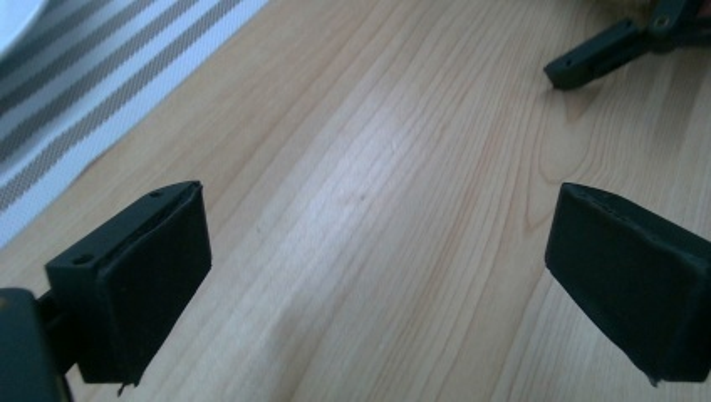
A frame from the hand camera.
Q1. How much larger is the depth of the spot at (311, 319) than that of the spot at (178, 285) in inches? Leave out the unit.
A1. 3

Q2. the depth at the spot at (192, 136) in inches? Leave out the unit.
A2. 7

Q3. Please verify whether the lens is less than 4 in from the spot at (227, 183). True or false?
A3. False

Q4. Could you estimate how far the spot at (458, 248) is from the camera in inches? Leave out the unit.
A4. 6

